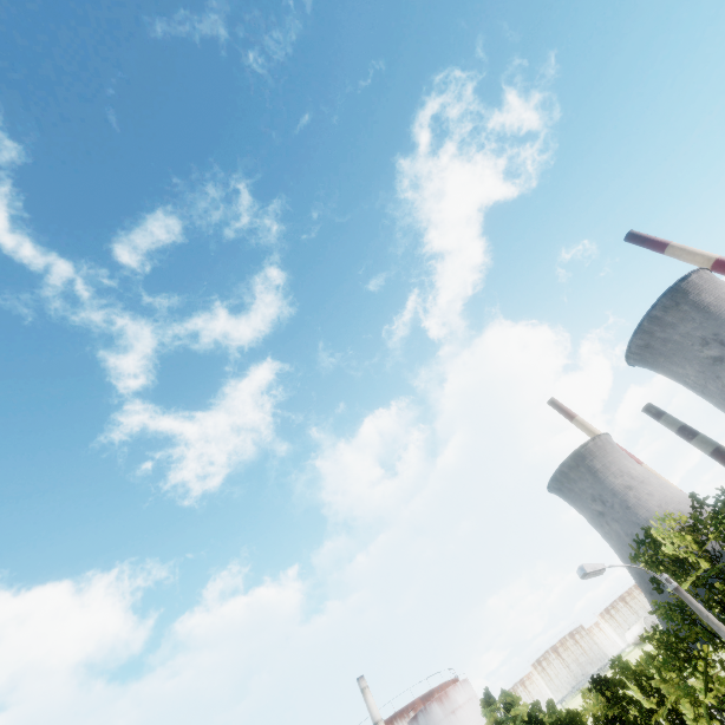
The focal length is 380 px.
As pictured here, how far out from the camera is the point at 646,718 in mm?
22934

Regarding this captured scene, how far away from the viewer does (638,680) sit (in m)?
21.9

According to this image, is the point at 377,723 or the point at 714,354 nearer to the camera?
the point at 377,723

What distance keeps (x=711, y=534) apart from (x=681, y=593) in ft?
16.3

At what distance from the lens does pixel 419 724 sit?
62.4 metres

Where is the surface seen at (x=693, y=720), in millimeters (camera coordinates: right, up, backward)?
(15841, -17182, -18028)

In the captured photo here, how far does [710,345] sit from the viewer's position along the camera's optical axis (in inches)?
2879

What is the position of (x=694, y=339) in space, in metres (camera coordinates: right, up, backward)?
(65.29, 4.44, -75.07)

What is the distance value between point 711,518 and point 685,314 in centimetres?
8137

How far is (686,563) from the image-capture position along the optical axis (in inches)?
611

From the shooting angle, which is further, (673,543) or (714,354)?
(714,354)

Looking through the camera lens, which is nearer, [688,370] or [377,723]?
[377,723]

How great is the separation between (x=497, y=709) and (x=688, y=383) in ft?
257

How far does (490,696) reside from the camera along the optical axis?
31.2 metres

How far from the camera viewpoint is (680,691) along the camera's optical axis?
19.3 meters

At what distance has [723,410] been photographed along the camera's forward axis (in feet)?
249

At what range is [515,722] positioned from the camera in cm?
2841

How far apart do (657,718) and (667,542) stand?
1405 centimetres

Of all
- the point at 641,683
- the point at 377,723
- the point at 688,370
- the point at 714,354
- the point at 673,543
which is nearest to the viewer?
the point at 673,543

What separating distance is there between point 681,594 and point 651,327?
86.9m

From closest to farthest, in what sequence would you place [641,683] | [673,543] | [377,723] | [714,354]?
[673,543] → [641,683] → [377,723] → [714,354]

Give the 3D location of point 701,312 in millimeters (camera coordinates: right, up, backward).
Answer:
(66567, 9760, -75030)

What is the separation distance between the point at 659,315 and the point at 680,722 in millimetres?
78962
